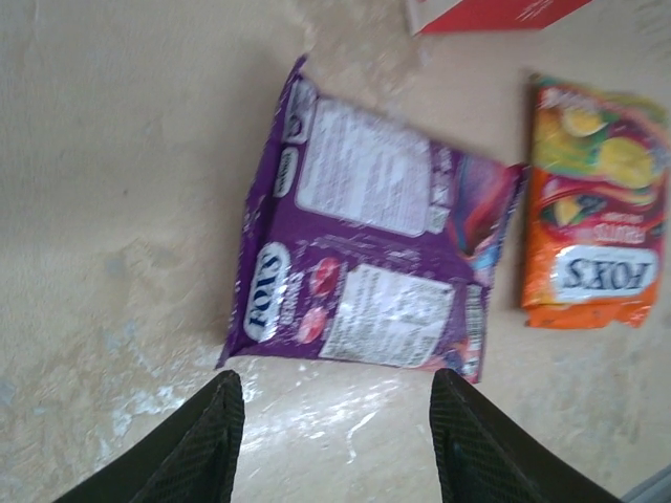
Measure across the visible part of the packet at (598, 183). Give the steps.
Real size ≈ 16.2 cm
Opposite edges: (591, 327), (603, 91)
Apparent size = √((603 - 591)² + (327 - 91)²) = 236 px
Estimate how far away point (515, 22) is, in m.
0.250
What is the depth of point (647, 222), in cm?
27.3
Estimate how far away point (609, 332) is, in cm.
30.7
